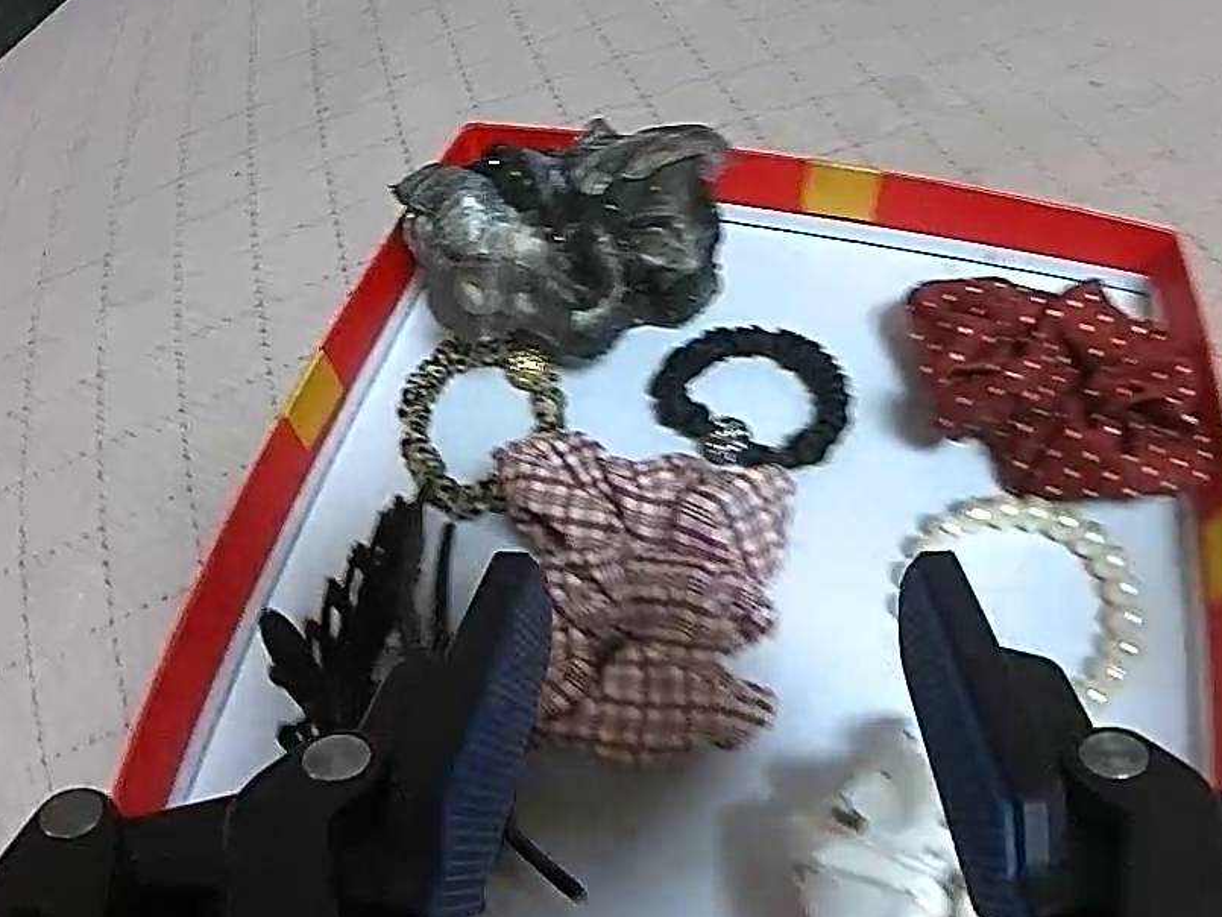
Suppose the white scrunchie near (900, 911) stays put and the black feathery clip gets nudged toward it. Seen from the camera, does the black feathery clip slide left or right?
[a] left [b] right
b
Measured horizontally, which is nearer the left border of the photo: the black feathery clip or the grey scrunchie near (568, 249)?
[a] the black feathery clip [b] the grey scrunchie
a
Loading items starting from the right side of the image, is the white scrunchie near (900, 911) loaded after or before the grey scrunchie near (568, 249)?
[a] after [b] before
b
